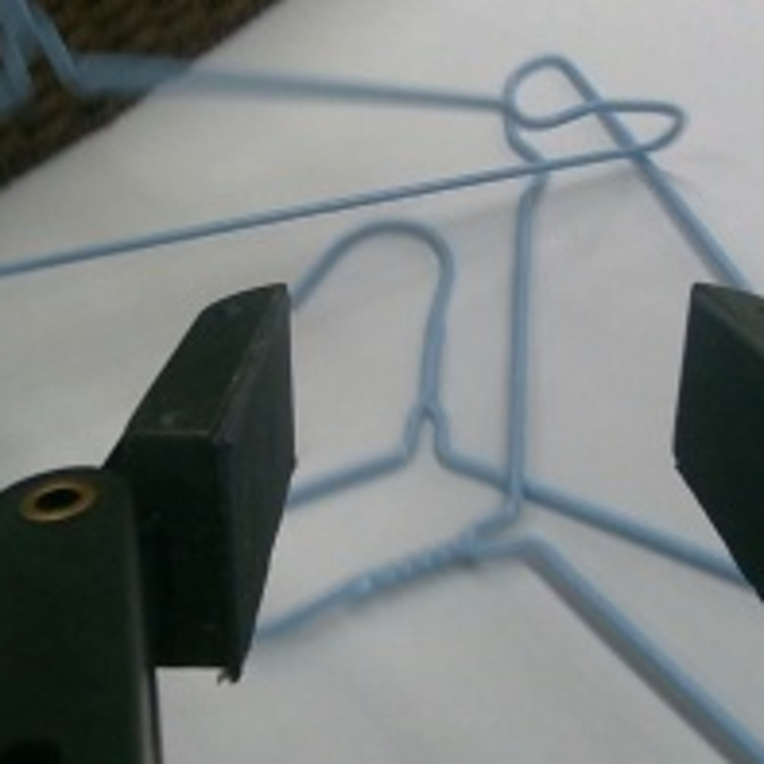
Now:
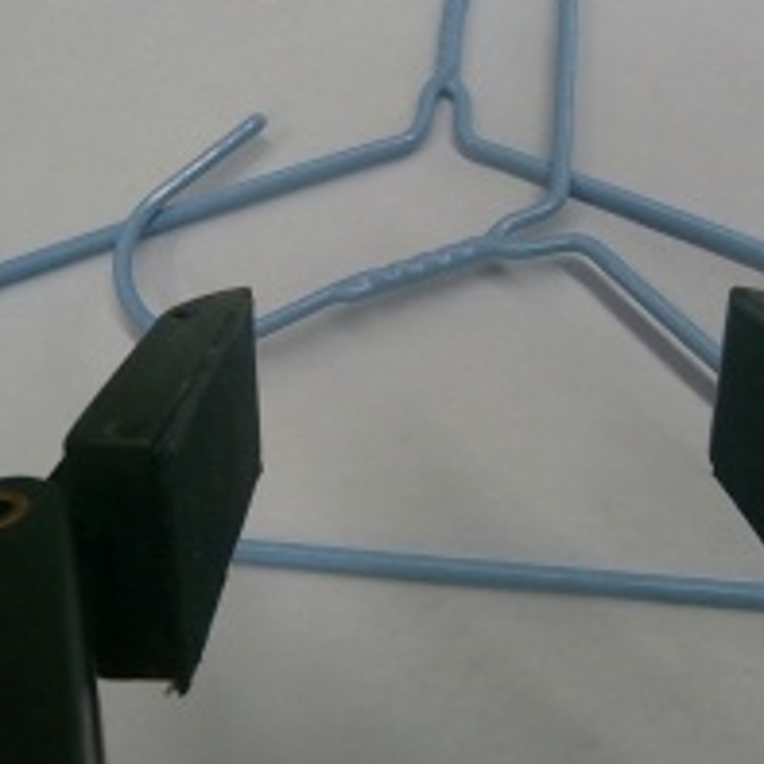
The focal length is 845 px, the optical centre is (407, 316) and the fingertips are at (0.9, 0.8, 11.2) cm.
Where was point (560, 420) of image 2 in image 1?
[521, 692]
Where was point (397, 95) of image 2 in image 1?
[390, 416]
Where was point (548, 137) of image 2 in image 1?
[506, 447]
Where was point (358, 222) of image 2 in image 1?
[362, 527]
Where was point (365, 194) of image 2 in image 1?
[367, 502]
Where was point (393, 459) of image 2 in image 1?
[393, 728]
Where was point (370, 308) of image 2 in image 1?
[373, 601]
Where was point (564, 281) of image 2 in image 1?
[522, 571]
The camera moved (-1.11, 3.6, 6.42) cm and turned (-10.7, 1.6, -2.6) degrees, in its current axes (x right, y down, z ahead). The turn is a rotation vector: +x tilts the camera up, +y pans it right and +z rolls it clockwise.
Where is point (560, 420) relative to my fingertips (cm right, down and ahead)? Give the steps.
Same point in image 1: (521, 692)
Lens distortion: small
Without the rotation = (521, 692) rotated by (10.7, -1.6, 2.6) degrees = (478, 519)
Disparity in y = 519 - 420 = 99 px
Pixels from centre = 519 - 316 = 203 px
Depth = (focal length * move down - pixels from centre * move ahead) / disparity = (845 * 3.6 - 203 * 6.42) / 99 = (3042 - 1303.26) / 99 = 1738.74 / 99 = 17.6 cm
Right of the camera = (x - centre x) * depth / focal length = (560 - 407) * 17.6 / 845 = 3.2 cm
Down from the camera = (y - centre y) * depth / focal length = (420 - 316) * 17.6 / 845 = 2.2 cm
Offset = (right, down, depth) - fingertips = (3.2, 2.2, 17.6) - (0.9, 0.8, 11.2) = (2.3, 1.4, 6.4) cm
Would closing now pinch that exact spot? no
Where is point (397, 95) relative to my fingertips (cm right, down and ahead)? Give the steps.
Same point in image 1: (390, 416)
Lens distortion: small
Without the rotation = (390, 416) rotated by (10.7, -1.6, 2.6) degrees = (366, 256)
Disparity in y = 256 - 95 = 161 px
Pixels from centre = 256 - 316 = -60 px
Depth = (focal length * move down - pixels from centre * move ahead) / disparity = (845 * 3.6 - (-60) * 6.42) / 161 = (3042 - (-385.2)) / 161 = 3427.2 / 161 = 21.3 cm
Right of the camera = (x - centre x) * depth / focal length = (397 - 407) * 21.3 / 845 = -0.3 cm
Down from the camera = (y - centre y) * depth / focal length = (95 - 316) * 21.3 / 845 = -5.6 cm
Offset = (right, down, depth) - fingertips = (-0.3, -5.6, 21.3) - (0.9, 0.8, 11.2) = (-1.2, -6.4, 10.1) cm
Would closing now pinch that exact spot? no
